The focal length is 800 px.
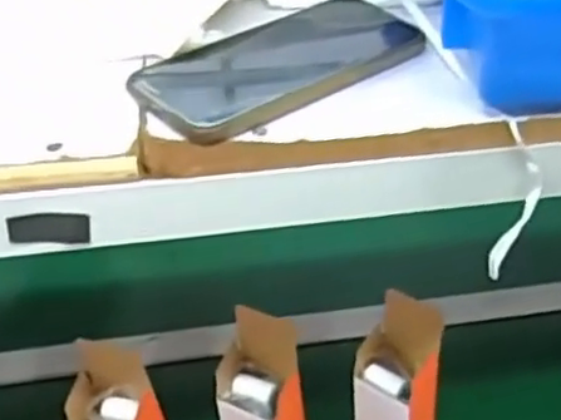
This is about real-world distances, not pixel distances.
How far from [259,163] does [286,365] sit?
35.9 cm

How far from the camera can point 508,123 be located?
1.344ft

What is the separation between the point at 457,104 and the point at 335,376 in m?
0.504

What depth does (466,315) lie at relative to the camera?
1353 mm

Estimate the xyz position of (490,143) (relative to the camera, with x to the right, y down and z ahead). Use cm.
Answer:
(11.1, -3.6, 41.7)

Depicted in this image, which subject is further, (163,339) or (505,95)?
(163,339)

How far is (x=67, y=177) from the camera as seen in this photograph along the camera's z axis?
1.373ft

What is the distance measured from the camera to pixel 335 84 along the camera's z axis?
1.472 feet

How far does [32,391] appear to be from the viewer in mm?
963

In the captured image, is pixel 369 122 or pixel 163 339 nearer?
pixel 369 122

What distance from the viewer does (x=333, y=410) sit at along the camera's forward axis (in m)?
0.870

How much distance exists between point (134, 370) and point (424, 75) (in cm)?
41.8

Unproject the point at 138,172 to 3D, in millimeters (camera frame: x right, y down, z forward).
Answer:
(-68, -18, 417)

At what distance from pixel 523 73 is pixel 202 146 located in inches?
6.50

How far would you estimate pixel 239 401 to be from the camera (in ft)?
2.472

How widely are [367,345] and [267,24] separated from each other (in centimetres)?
36.5

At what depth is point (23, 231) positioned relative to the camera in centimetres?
43.2

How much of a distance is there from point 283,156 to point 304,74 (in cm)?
6.0

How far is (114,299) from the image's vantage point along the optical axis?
194.7cm

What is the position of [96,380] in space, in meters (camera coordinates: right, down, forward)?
(-0.161, 0.153, 0.748)
